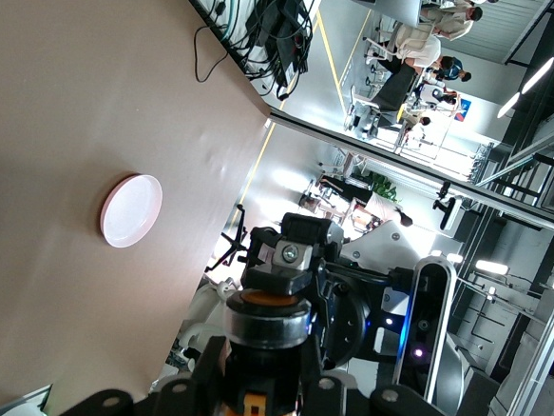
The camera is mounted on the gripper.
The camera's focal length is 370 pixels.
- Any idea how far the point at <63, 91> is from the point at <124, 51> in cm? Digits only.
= 14.9
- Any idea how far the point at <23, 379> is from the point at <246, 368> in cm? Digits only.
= 89.1
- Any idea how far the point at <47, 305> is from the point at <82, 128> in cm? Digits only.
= 38.7
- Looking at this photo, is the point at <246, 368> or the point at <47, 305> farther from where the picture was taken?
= point at <47, 305>
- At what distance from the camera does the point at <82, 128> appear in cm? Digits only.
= 68.9
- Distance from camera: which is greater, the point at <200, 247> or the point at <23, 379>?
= point at <200, 247>
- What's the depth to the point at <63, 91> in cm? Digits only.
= 62.7
